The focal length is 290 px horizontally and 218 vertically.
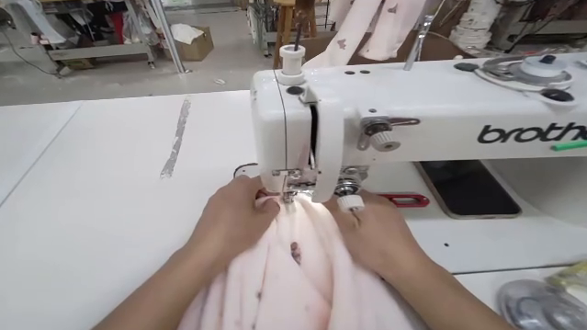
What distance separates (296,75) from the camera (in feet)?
0.59

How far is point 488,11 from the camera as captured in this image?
6.674 ft

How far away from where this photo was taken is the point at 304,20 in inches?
5.38

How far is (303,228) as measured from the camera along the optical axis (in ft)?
1.10

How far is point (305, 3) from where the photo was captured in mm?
131

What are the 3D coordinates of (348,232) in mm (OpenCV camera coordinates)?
(46, 76, 286)

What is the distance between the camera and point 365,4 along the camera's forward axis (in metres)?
0.70

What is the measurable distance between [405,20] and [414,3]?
5.6 centimetres

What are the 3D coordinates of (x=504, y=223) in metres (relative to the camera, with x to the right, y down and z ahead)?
(0.217, 0.075, 0.354)

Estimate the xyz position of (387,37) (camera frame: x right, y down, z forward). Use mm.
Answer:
(273, -488, 778)

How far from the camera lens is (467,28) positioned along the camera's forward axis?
6.967 ft

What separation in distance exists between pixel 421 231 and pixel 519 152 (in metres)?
0.17

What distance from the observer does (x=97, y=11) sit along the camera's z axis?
224.5cm

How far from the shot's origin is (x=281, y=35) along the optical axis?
5.535 feet
